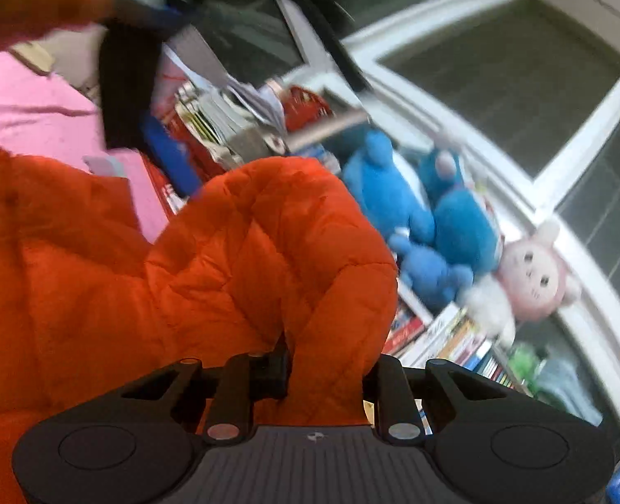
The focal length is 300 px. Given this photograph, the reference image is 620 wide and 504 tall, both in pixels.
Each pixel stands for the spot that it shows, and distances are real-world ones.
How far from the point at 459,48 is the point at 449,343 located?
973 mm

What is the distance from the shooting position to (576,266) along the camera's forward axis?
47.2 cm

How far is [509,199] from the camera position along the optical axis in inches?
21.97

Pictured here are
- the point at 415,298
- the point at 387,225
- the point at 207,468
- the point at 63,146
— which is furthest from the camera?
the point at 387,225

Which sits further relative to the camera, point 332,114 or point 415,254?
point 332,114

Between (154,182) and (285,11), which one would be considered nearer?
(154,182)

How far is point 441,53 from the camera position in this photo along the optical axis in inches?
31.52

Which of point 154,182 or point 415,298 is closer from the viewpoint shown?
point 415,298

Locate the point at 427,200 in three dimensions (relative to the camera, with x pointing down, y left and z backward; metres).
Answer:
(-0.088, -0.194, -0.484)

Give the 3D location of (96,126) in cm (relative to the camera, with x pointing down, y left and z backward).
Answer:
(-21.8, 36.3, -40.0)

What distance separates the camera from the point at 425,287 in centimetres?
44.4

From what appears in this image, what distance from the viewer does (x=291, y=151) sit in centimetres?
50.0

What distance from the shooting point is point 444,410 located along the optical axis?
64 millimetres

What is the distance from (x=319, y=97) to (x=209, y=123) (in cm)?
21.5

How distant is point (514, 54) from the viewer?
757mm

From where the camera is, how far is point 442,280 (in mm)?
436

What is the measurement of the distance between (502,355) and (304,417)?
0.46m

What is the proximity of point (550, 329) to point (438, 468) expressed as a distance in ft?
2.20

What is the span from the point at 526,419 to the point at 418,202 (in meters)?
0.46

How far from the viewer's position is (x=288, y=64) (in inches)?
30.70

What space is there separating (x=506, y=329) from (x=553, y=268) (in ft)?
0.48

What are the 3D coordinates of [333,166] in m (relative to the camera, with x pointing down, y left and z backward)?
(-0.138, -0.038, -0.488)

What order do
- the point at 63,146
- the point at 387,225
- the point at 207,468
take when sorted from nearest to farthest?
the point at 207,468, the point at 63,146, the point at 387,225
